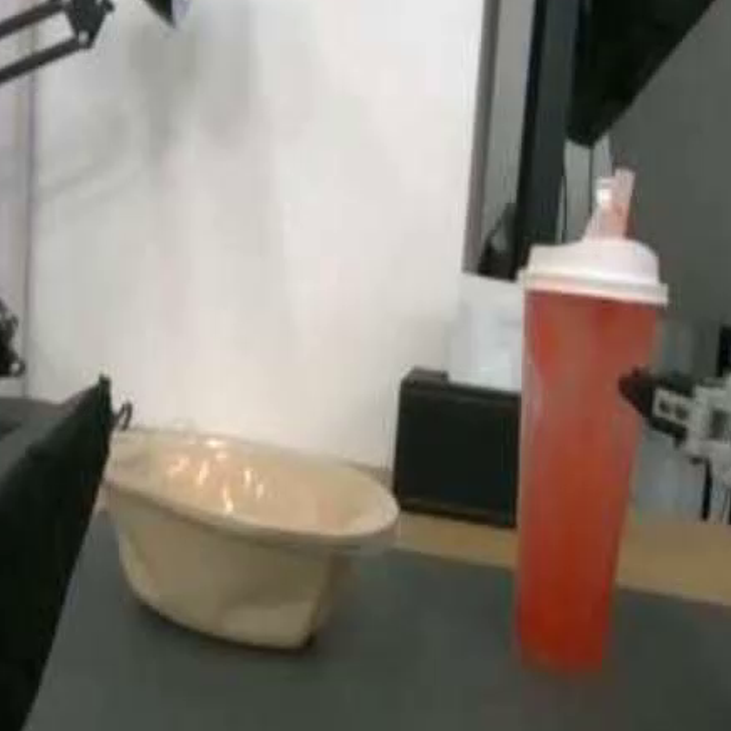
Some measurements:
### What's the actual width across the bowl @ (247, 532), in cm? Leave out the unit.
14.4

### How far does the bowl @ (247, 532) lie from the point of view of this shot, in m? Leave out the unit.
0.427

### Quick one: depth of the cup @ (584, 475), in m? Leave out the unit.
0.466

